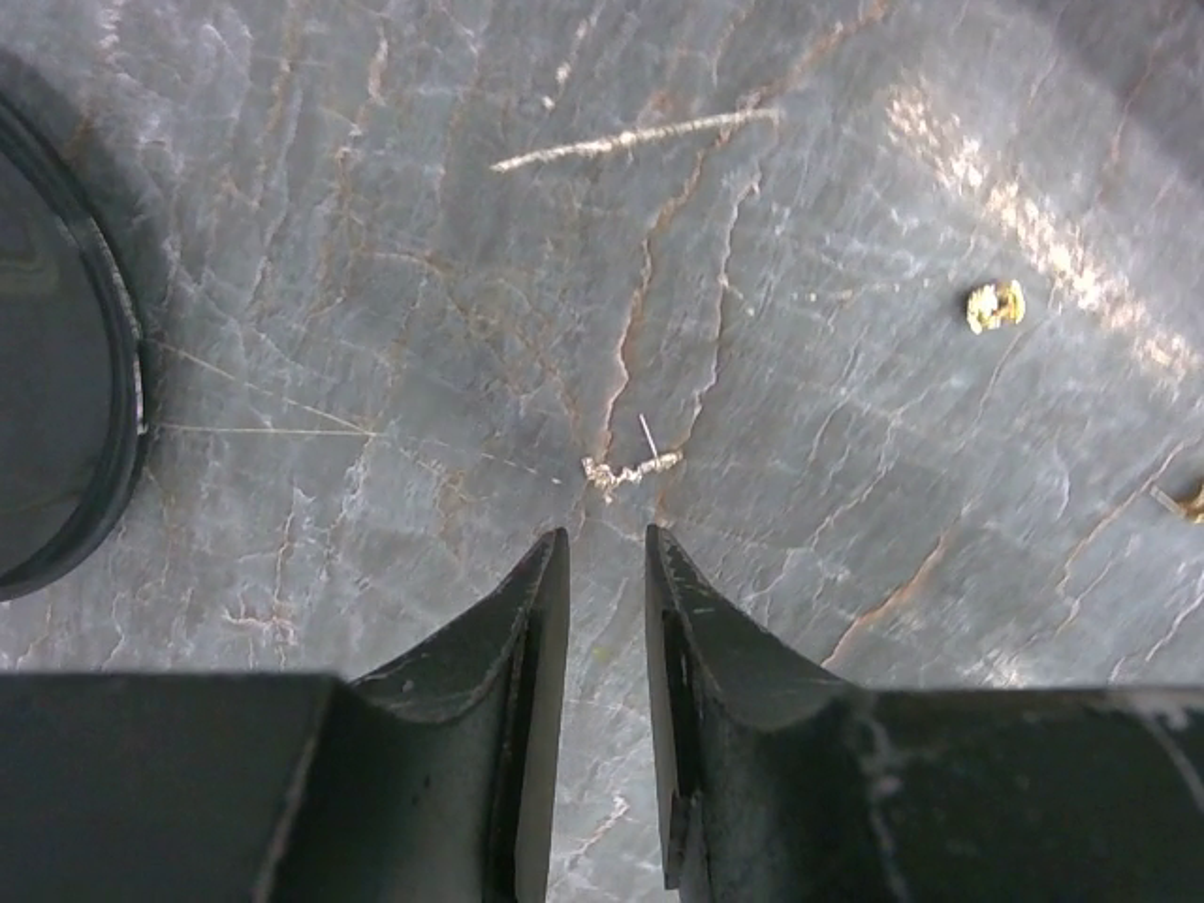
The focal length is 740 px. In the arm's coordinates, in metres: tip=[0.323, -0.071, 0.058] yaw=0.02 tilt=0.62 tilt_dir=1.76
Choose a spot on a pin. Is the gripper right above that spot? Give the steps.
Pin: pixel (642, 465)
Going straight down, the gripper lands at: (628, 475)
Gap right in the image ≈ 0.003 m
Gap up in the image ≈ 0.003 m
Image right, in the arm's axes = (cos(yaw), sin(yaw)) = (cos(0.02), sin(0.02)) = (1.000, 0.020)
Image up, in the arm's axes = (-sin(yaw), cos(yaw)) = (-0.020, 1.000)
Move = gap right · image right + gap up · image up = 0.003 · (1.000, 0.020) + 0.003 · (-0.020, 1.000) = (0.003, 0.003) m
New position = tip + move = (0.323, -0.071) + (0.003, 0.003) = (0.326, -0.068) m
Distance to move = √(0.003² + 0.003²) = 0.004 m
Lined up (within 0.02 m)? 0.004 < 0.02, so yes
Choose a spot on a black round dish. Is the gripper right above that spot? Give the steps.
Black round dish: pixel (47, 377)
Going straight down, the gripper lands at: (628, 475)
Gap right in the image ≈ -0.152 m
Gap up in the image ≈ 0.027 m
Image right, in the arm's axes = (cos(yaw), sin(yaw)) = (cos(0.02), sin(0.02)) = (1.000, 0.020)
Image up, in the arm's axes = (-sin(yaw), cos(yaw)) = (-0.020, 1.000)
Move = gap right · image right + gap up · image up = -0.152 · (1.000, 0.020) + 0.027 · (-0.020, 1.000) = (-0.153, 0.024) m
New position = tip + move = (0.323, -0.071) + (-0.153, 0.024) = (0.170, -0.047) m
Distance to move = √((-0.153)² + 0.024²) = 0.155 m
Lined up (within 0.02 m)? 0.155 ≥ 0.02, so no
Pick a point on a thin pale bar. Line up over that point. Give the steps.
Thin pale bar: pixel (640, 136)
Going straight down, the gripper lands at: (628, 475)
Gap right in the image ≈ 0.003 m
Gap up in the image ≈ 0.083 m
Image right, in the arm's axes = (cos(yaw), sin(yaw)) = (cos(0.02), sin(0.02)) = (1.000, 0.020)
Image up, in the arm's axes = (-sin(yaw), cos(yaw)) = (-0.020, 1.000)
Move = gap right · image right + gap up · image up = 0.003 · (1.000, 0.020) + 0.083 · (-0.020, 1.000) = (0.001, 0.083) m
New position = tip + move = (0.323, -0.071) + (0.001, 0.083) = (0.324, 0.012) m
Distance to move = √(0.001² + 0.083²) = 0.083 m
Lined up before the move (within 0.02 m)? 0.083 ≥ 0.02, so no
